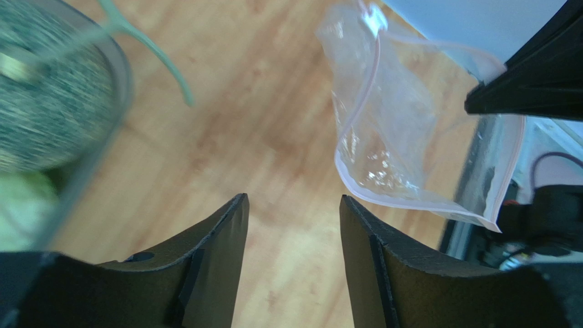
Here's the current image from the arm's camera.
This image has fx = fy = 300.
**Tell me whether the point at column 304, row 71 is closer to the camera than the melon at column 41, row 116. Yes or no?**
no

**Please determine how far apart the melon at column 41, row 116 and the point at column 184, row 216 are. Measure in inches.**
Somewhere around 7.0 inches.

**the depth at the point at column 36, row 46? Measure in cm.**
About 18.5 centimeters from the camera.

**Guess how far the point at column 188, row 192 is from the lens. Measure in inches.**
13.6 inches or so.

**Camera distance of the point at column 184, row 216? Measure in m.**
I'd say 0.338 meters.

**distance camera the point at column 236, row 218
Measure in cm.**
12.4 centimeters from the camera.

